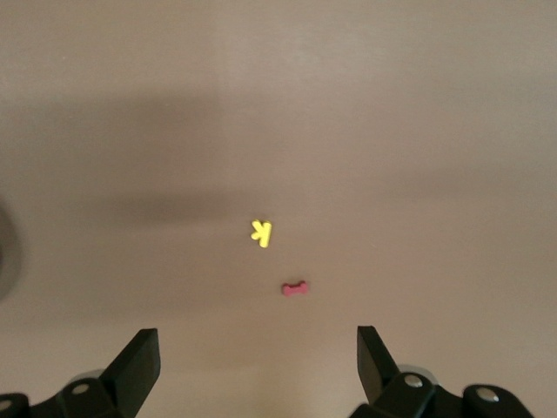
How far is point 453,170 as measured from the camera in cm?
42.6

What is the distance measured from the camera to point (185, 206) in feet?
1.31

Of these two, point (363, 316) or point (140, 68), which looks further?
point (363, 316)

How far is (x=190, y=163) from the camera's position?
382 millimetres

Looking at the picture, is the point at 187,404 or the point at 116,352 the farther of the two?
the point at 187,404

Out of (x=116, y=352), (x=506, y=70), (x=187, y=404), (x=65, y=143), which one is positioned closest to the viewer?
(x=65, y=143)

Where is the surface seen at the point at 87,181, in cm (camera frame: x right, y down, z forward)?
(-21.7, -3.2, 37.6)

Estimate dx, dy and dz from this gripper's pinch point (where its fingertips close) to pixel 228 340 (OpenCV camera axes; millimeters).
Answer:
(-63, 126, 315)

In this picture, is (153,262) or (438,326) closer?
(153,262)

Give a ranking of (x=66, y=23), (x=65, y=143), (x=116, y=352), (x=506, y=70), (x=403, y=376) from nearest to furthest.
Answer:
1. (x=403, y=376)
2. (x=66, y=23)
3. (x=65, y=143)
4. (x=506, y=70)
5. (x=116, y=352)

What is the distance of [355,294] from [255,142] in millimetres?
256

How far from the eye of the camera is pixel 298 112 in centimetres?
37.7

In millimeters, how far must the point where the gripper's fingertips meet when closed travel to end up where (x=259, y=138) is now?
260

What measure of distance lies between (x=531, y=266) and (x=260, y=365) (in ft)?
1.41

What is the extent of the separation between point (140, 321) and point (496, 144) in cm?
51.6

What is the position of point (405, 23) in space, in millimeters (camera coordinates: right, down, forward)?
(133, -199, 357)

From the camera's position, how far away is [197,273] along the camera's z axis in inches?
17.07

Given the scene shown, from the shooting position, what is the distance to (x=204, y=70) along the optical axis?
350 mm

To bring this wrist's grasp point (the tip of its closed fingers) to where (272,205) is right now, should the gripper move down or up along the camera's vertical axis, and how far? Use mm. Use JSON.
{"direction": "up", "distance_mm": 65}

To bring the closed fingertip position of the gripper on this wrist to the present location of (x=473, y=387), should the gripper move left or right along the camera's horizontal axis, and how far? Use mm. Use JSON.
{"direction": "right", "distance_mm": 67}

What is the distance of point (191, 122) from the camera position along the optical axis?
0.37 metres

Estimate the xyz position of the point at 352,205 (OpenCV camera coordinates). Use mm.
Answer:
(90, -6, 426)

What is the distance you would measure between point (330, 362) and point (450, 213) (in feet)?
0.93

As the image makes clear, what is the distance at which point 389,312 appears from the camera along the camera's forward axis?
496 mm

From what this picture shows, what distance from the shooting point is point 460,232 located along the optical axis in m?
0.46

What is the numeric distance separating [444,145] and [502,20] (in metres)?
0.14

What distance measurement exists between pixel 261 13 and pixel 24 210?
1.112 feet
